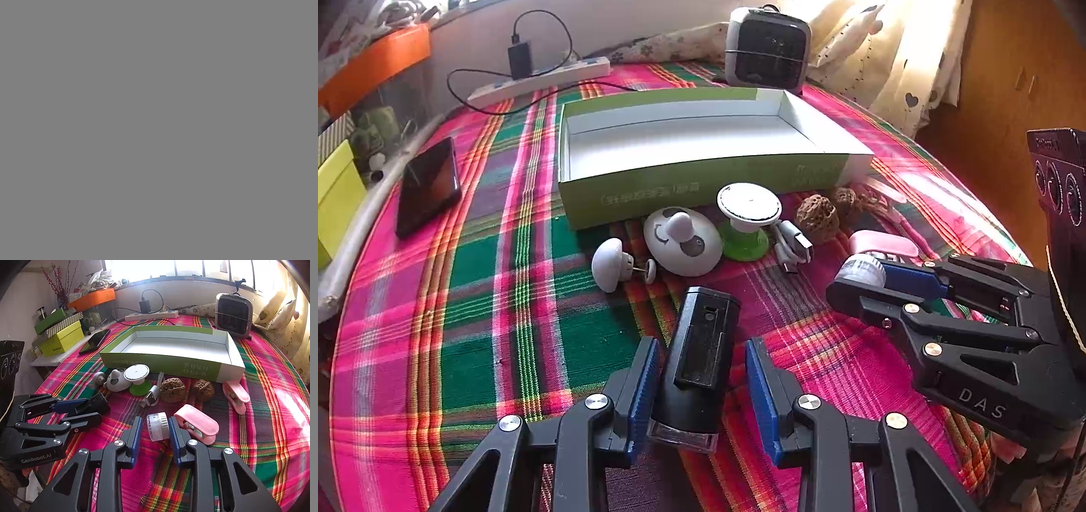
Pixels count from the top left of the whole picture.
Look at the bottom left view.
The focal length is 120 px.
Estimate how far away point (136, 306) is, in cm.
55.8
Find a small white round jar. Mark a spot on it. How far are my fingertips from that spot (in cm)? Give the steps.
Where the fingertips would meet: pixel (154, 423), depth ≈ 12.9 cm
Small white round jar: pixel (158, 427), depth ≈ 10.4 cm
Forward = object depth - fingertip depth = 10.4 - 12.9 = -2.5 cm
Right of the fingertips ≈ 0.3 cm
Down from the fingertips ≈ -0.3 cm
Total distance = √(forward² + right² + down²) = √((-2.5)² + 0.3² + (-0.3)²) = 2.5 cm
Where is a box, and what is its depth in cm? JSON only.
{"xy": [164, 363], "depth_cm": 16.8}
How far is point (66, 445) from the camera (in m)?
0.078
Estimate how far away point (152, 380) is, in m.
0.183
